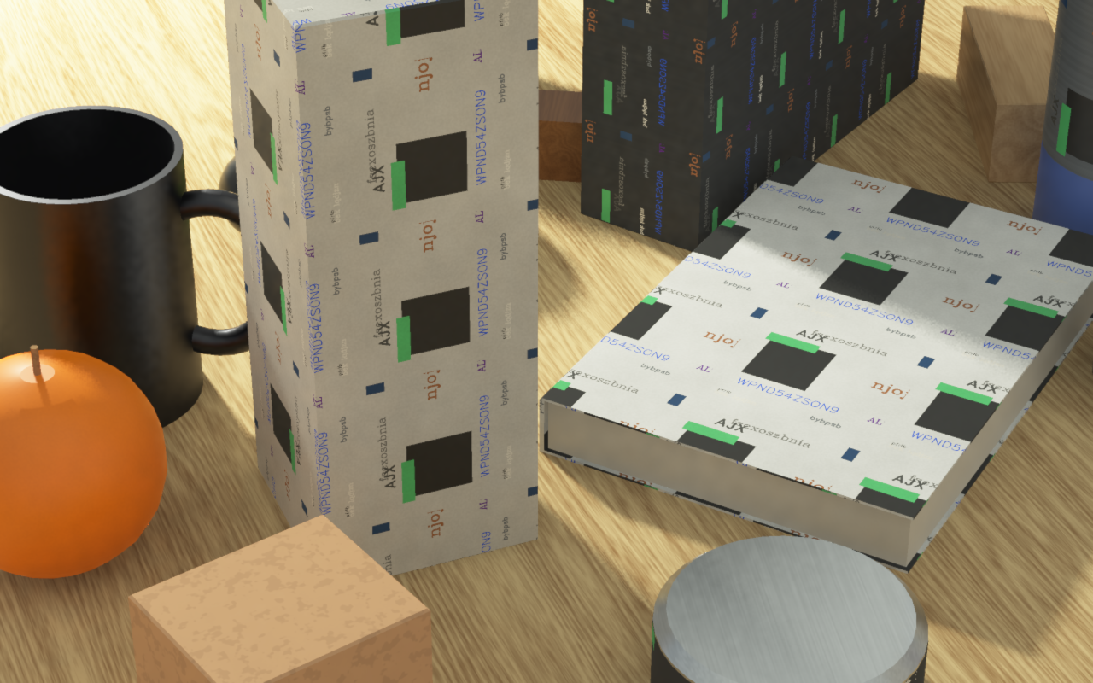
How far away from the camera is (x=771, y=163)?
3.431 feet

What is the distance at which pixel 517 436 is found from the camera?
2.706 ft

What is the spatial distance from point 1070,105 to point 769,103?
12.4cm

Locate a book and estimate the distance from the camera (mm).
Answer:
(832, 359), 906 mm

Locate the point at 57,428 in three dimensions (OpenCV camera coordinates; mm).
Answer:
(-157, 28, 793)

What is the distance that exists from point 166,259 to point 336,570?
0.187 meters

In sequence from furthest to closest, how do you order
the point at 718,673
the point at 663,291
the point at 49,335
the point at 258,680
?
1. the point at 663,291
2. the point at 49,335
3. the point at 718,673
4. the point at 258,680

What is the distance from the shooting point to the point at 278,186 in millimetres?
772

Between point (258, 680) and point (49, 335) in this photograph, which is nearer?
point (258, 680)

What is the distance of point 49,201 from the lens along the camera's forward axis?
848 mm

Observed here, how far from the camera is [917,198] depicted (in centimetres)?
100.7

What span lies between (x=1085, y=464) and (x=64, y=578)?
1.189 ft

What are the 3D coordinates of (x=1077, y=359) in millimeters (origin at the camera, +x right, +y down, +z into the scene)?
(203, 7, 950)

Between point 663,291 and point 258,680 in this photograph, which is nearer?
point 258,680

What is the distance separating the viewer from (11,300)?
2.879ft

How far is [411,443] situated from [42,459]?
118 millimetres

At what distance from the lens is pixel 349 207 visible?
2.472 ft

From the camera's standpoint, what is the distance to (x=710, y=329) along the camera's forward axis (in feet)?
3.027
